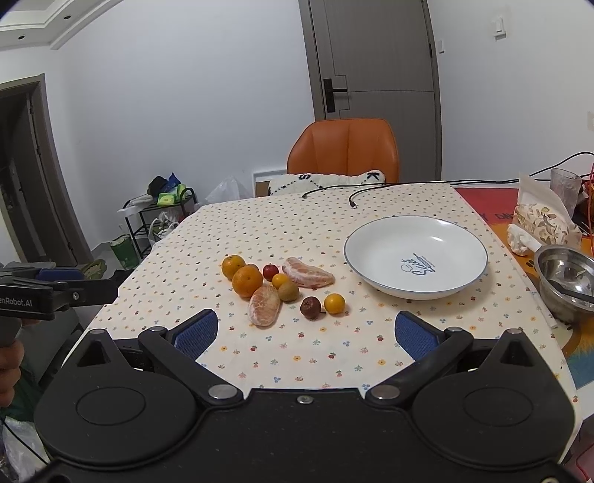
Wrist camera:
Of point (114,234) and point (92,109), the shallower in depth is point (92,109).
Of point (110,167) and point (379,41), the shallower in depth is point (379,41).
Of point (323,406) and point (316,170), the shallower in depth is point (323,406).
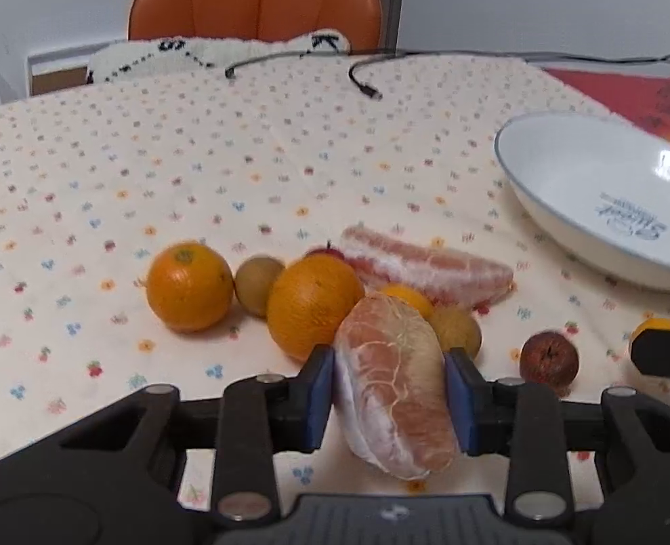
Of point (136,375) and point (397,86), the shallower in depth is point (136,375).
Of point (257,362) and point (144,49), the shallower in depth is point (257,362).
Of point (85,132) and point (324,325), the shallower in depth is point (324,325).
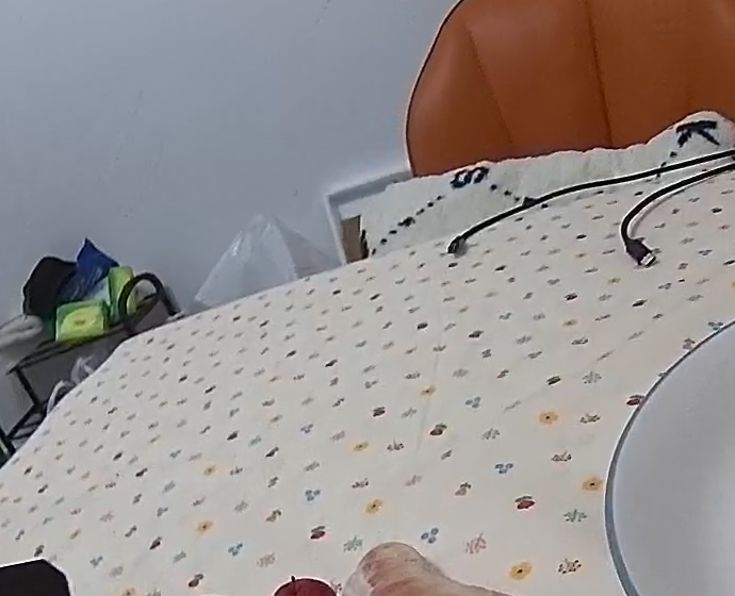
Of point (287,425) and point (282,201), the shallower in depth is point (287,425).
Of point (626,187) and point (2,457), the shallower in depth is point (626,187).
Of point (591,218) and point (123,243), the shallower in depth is point (591,218).
